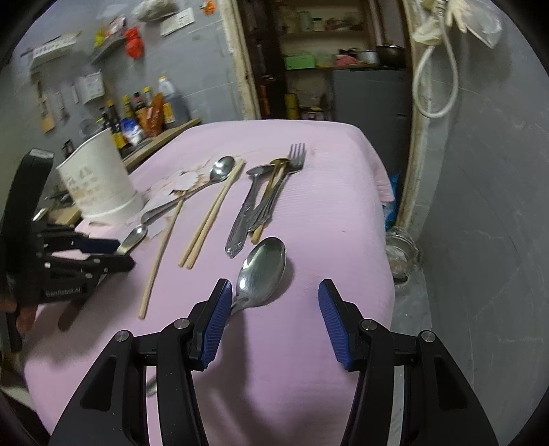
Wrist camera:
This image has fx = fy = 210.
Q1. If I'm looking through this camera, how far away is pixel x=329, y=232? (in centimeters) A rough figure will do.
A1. 16 centimeters or so.

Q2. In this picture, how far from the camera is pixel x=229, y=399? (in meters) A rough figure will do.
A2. 0.09 meters from the camera.

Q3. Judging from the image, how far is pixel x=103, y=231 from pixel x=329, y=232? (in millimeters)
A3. Roughly 312 millimeters.

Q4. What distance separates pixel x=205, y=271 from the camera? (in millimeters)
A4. I'd estimate 159 millimeters.

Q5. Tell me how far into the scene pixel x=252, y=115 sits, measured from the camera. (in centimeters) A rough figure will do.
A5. About 79 centimeters from the camera.

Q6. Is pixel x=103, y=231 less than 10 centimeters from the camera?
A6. no

